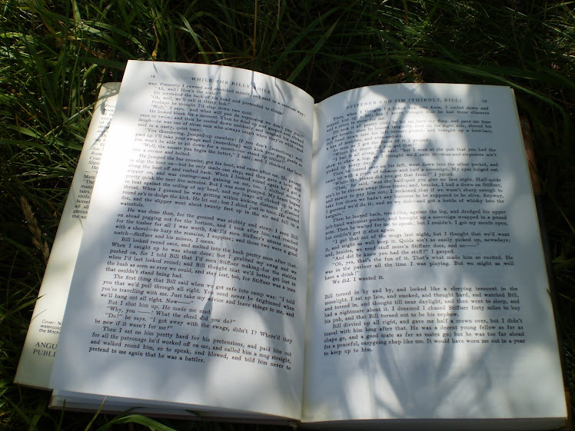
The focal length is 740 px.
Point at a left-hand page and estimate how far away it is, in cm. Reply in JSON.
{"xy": [195, 246], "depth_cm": 42.2}
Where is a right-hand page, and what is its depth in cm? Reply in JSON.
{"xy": [426, 261], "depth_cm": 42.5}
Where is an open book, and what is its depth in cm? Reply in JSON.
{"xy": [300, 257], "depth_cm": 43.8}
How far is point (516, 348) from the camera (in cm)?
40.8
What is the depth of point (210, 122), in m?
0.46
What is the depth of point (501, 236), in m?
0.43
